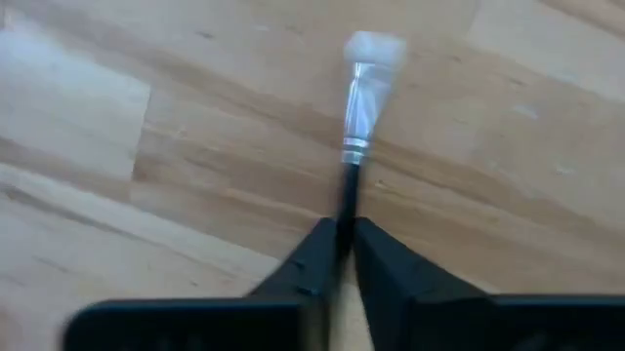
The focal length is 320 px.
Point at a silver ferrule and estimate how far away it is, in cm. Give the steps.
Pixel: (372, 76)
Endpoints: (358, 163), (374, 63)
Apparent size = sqrt((374 - 358)^2 + (163 - 63)^2) = 101 px
Physical size ≈ 3.0 cm
Distance = focal length * physical size / apparent size = 320 * 3.0 / 101 = 9.5 cm
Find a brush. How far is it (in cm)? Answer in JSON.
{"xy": [374, 49], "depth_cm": 9.0}
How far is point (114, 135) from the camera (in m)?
0.099
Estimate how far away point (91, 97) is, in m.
0.096
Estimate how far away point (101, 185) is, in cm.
10.3
